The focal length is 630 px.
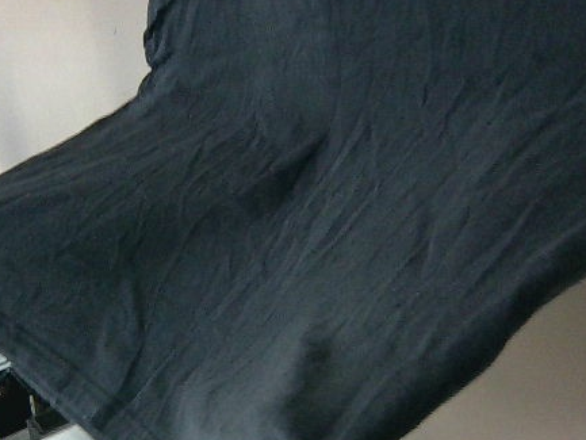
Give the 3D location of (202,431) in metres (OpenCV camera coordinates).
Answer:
(-0.035, 0.083, 0.239)

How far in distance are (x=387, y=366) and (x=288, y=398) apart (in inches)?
1.40

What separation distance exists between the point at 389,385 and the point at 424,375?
13 mm

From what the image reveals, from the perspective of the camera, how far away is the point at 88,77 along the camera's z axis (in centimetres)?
73.7

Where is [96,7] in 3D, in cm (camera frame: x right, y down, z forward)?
(-21.8, -23.6, 69.6)

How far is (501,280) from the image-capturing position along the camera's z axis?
0.726 ft

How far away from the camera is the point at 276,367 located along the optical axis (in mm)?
238

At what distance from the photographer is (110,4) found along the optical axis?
675 millimetres

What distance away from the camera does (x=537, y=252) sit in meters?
0.216

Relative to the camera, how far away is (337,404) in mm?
191

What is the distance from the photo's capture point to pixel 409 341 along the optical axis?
0.222m

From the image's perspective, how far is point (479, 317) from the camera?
21.9 centimetres

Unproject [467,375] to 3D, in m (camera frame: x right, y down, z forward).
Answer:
(0.057, 0.051, 0.208)

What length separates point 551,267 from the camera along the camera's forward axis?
8.36 inches
